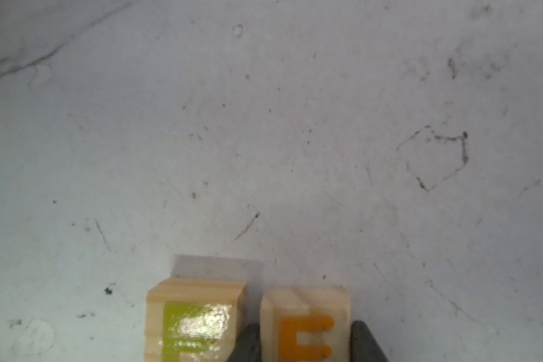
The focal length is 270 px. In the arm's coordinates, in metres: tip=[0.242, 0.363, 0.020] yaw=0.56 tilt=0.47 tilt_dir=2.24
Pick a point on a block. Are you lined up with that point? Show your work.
Block: pixel (304, 315)
Spot straight below the gripper: (305, 339)
Offset right in the image ≈ 0.000 m
Offset up in the image ≈ 0.014 m
Image right, in the arm's axes = (cos(yaw), sin(yaw)) = (cos(0.56), sin(0.56)) = (0.847, 0.531)
Image up, in the arm's axes = (-sin(yaw), cos(yaw)) = (-0.531, 0.847)
Move = offset right × image right + offset up × image up = 0.000 × (0.847, 0.531) + 0.014 × (-0.531, 0.847) = (-0.007, 0.012) m
New position = tip + move = (0.242, 0.363) + (-0.007, 0.012) = (0.235, 0.375) m
Distance to move = √((-0.007)² + 0.012²) = 0.014 m
Lined up (within 0.02 m)? 0.014 < 0.02, so yes
